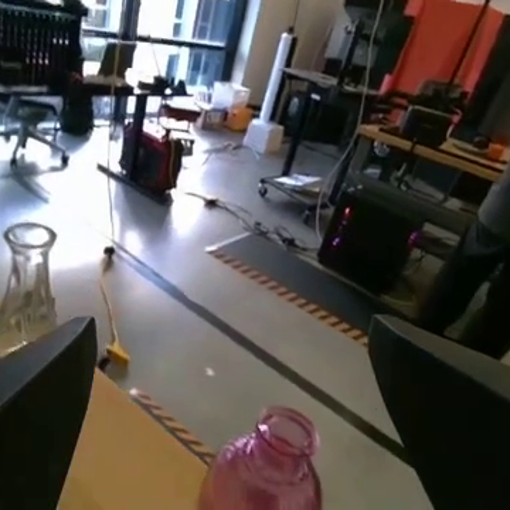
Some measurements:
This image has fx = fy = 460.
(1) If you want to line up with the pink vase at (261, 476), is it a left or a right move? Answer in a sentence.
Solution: The side of the gripper that the pink vase at (261, 476) is on is the right.
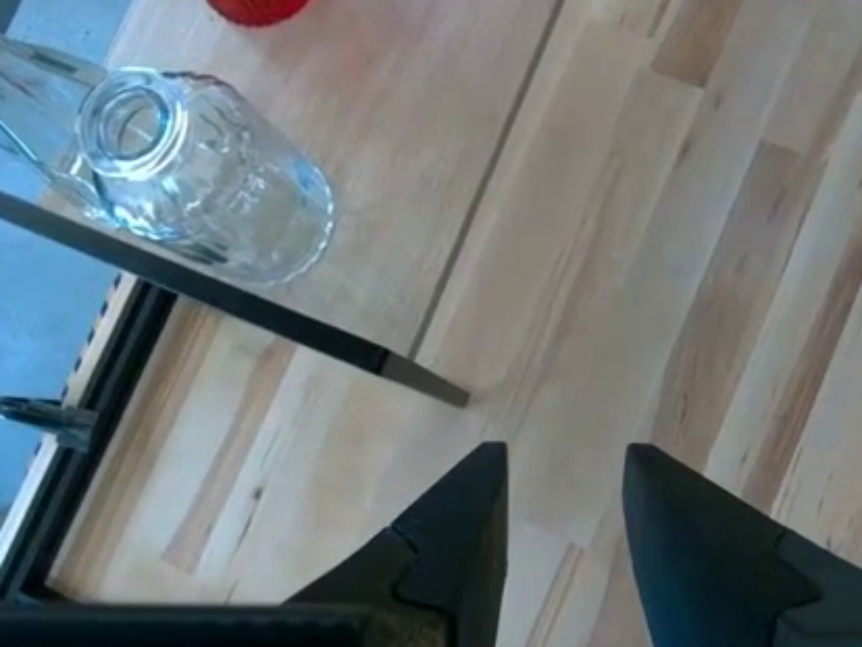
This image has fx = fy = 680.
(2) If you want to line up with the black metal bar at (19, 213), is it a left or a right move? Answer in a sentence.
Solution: The side of the gripper that the black metal bar at (19, 213) is on is the left.
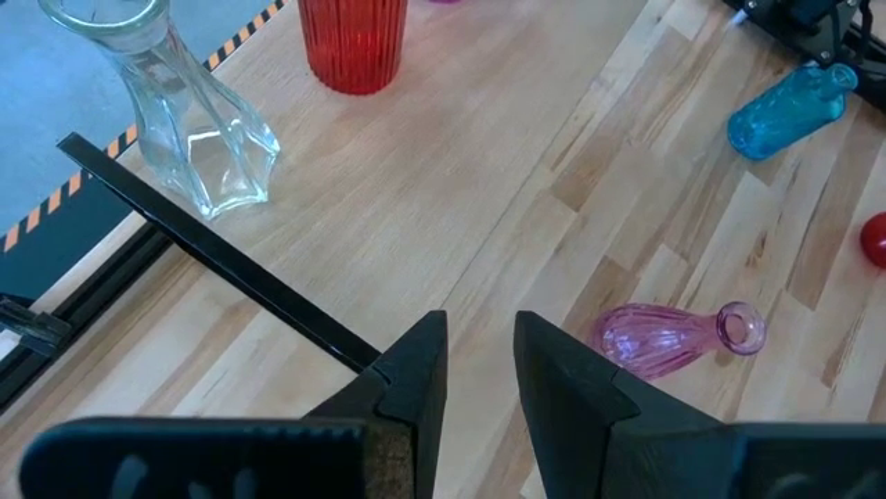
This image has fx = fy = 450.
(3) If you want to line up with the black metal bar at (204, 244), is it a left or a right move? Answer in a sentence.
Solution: The side of the gripper that the black metal bar at (204, 244) is on is the left.
